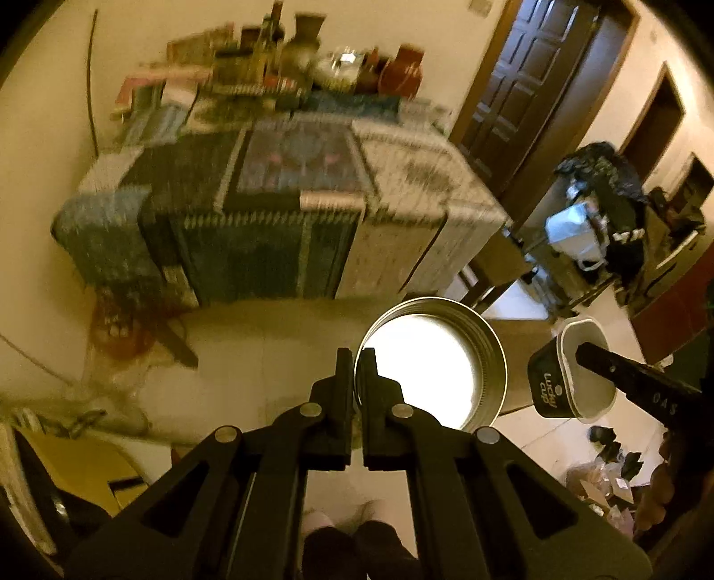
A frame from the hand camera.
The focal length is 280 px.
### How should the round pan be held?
Grip it firmly by the rim.

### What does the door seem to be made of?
The door seems to be made of dark wood.

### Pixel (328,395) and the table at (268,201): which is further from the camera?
Probably the table at (268,201).

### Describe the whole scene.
A room with a pale floor has a table covered in patterned cloths, with pots and jars along the back. Black gripper fingers hold a round metal pan in front, and another gripper at the right holds a dark cup. A dark paneled door and a cluttered pile of items are on the right side.

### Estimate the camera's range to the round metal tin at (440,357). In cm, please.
Approximately 16.4 centimetres.

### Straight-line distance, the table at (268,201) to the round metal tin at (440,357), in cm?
I get 26.5 centimetres.

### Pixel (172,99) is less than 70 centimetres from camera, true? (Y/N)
Y

